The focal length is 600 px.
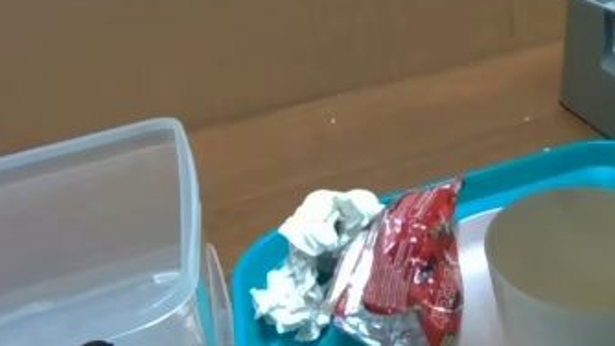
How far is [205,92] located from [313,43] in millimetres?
118

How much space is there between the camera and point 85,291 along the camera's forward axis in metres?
0.42

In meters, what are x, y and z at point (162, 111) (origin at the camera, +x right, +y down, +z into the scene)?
(-0.138, -0.061, 0.618)

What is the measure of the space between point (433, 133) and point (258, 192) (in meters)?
0.16

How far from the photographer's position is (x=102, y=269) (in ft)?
1.36

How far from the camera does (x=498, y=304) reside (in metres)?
0.23

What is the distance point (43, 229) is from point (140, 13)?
0.26 metres

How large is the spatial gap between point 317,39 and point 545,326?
17.70 inches

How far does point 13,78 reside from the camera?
23.09 inches

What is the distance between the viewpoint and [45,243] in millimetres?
397

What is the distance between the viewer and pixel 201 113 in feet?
2.05

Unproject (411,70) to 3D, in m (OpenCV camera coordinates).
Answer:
(0.112, -0.110, 0.633)

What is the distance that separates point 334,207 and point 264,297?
6.3 cm

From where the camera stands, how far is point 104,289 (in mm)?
416

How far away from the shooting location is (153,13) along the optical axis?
0.57 metres

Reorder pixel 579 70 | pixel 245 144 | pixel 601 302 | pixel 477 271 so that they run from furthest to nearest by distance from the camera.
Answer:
pixel 245 144 > pixel 579 70 > pixel 477 271 > pixel 601 302

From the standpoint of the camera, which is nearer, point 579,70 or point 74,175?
point 74,175

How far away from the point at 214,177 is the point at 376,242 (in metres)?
0.25

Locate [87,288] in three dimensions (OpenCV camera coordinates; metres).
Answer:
(-0.139, 0.074, 0.417)

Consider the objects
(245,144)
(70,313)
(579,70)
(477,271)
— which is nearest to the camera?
(477,271)

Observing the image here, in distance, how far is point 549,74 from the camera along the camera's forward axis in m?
0.57

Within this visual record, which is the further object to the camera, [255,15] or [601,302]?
[255,15]

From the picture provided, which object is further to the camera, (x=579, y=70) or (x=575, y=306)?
(x=579, y=70)
